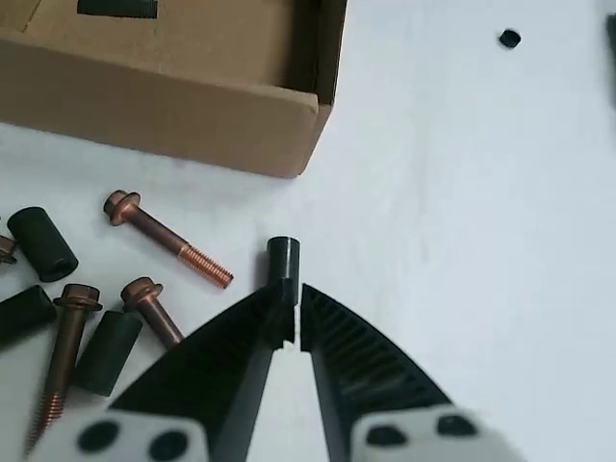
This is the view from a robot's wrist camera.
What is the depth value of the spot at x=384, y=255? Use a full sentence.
The range from the camera to the spot at x=384, y=255 is 0.256 m.
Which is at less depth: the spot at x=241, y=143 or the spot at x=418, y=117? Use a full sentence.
Between the spot at x=418, y=117 and the spot at x=241, y=143, the nearer to the camera turns out to be the spot at x=241, y=143.
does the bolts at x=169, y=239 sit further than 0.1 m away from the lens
yes
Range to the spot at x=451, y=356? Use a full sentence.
The spot at x=451, y=356 appears at a camera distance of 0.237 m.
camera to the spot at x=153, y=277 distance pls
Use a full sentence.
From the viewpoint of this photo, the spot at x=153, y=277 is 0.222 m away.
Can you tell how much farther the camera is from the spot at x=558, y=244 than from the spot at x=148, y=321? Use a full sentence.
Taking the spot at x=148, y=321 as the reference, the spot at x=558, y=244 is farther away by 0.085 m.
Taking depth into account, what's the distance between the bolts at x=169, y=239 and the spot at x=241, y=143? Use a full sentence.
The Euclidean distance from the bolts at x=169, y=239 to the spot at x=241, y=143 measures 0.063 m.
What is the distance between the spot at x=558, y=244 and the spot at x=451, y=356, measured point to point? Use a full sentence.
The distance from the spot at x=558, y=244 to the spot at x=451, y=356 is 0.116 m.
